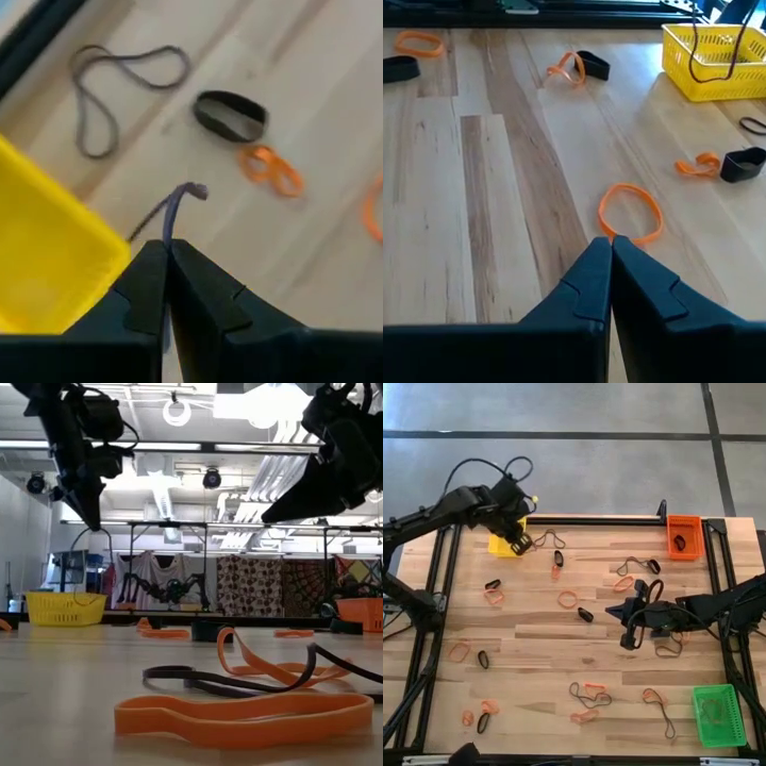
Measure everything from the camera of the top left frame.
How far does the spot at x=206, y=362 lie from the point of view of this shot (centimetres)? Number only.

6.9

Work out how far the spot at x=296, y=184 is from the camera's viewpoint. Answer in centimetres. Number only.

28.8

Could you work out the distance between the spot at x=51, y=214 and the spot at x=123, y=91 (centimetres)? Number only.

10.3

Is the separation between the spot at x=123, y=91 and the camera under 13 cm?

nope

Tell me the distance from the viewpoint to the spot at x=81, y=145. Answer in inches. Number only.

10.5

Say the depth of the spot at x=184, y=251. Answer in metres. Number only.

0.097

